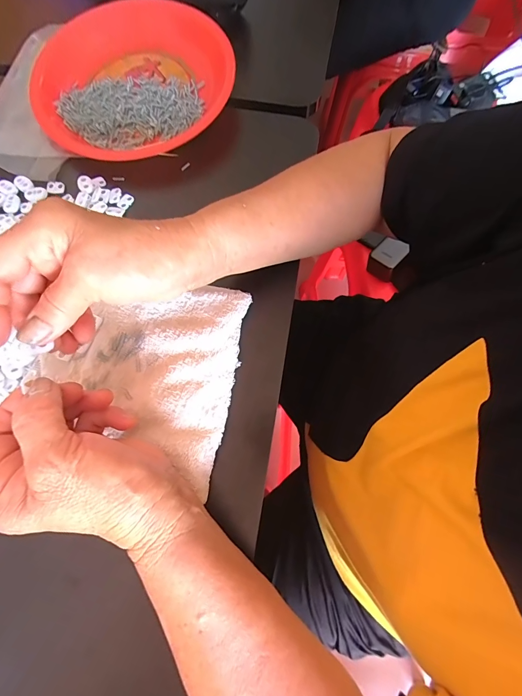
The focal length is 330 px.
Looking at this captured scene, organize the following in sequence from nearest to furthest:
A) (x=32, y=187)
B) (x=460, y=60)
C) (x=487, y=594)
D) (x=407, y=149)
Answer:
(x=487, y=594) < (x=407, y=149) < (x=32, y=187) < (x=460, y=60)

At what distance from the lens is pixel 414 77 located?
716mm

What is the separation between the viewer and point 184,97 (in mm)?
385

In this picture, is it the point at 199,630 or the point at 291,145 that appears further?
the point at 291,145

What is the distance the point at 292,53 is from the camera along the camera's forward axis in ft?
2.56

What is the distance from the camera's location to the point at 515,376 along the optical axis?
0.19 metres

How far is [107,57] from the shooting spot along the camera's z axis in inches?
15.64

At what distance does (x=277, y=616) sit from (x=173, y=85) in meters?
0.52

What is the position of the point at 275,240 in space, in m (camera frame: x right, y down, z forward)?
(0.012, -0.086, 0.262)

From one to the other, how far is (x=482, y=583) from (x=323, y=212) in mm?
266

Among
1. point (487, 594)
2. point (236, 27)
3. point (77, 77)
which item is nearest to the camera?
point (487, 594)

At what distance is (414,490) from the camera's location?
0.730ft

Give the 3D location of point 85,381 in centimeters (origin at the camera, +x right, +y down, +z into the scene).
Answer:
(-14.8, 2.8, 28.1)

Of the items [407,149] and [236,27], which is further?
[236,27]

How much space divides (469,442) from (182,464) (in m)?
0.20

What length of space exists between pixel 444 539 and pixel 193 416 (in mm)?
190

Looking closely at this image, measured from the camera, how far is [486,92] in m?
0.72

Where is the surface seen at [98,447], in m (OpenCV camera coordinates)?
(-0.093, 0.057, 0.191)

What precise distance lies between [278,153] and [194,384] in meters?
0.35

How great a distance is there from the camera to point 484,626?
0.17 m

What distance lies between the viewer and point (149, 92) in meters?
0.38

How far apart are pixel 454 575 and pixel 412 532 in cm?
3.2

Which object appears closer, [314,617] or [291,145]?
[314,617]
